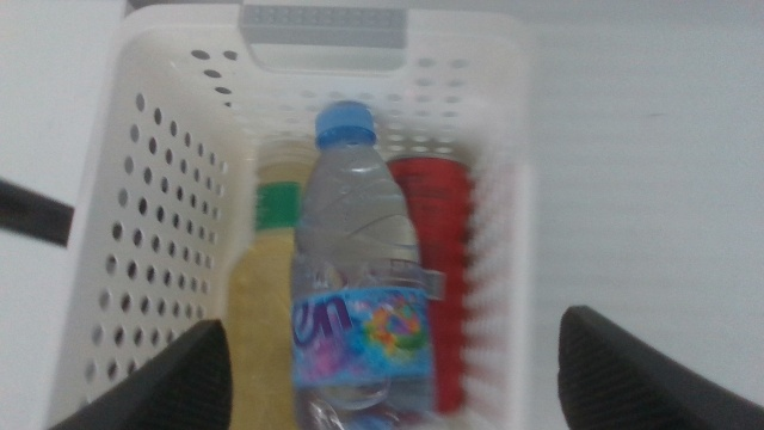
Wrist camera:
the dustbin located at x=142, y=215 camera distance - 0.254 m
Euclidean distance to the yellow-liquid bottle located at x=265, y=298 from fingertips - 0.192 m
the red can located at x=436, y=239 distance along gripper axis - 0.173 m
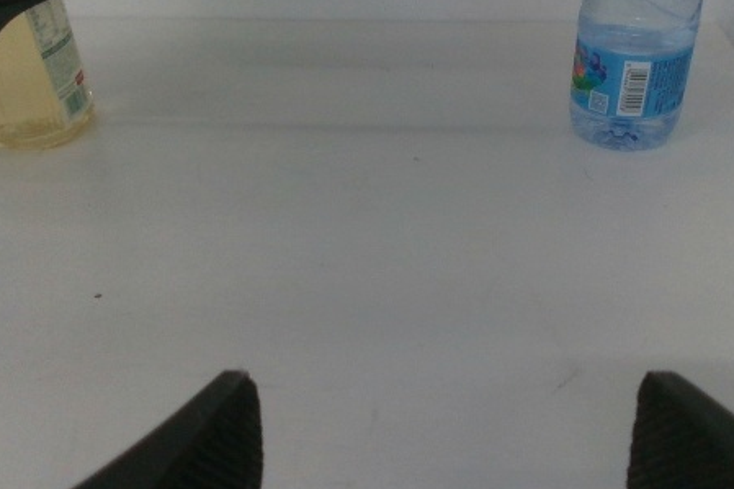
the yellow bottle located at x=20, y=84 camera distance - 0.421 m
